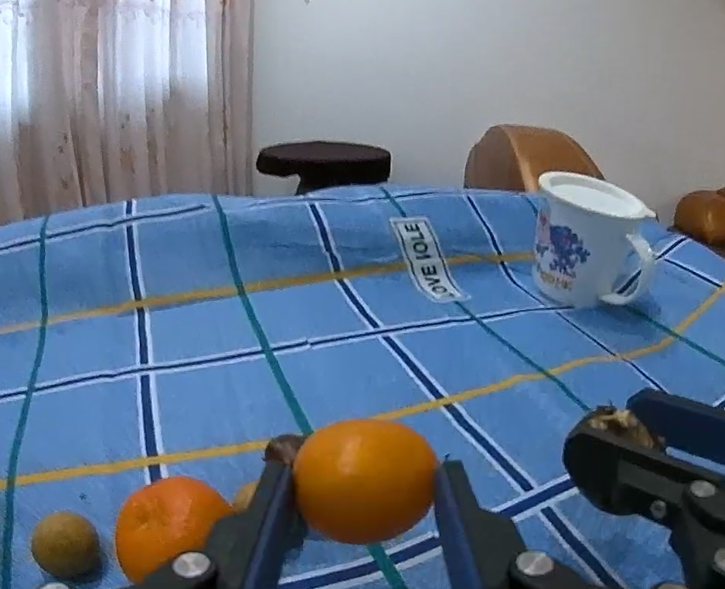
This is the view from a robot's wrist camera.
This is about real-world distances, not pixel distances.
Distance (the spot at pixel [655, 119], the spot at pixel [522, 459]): 270.4 cm
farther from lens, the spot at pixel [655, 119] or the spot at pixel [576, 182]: The spot at pixel [655, 119]
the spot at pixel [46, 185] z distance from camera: 111.8 cm
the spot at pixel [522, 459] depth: 21.0 cm
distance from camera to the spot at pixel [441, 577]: 15.3 cm
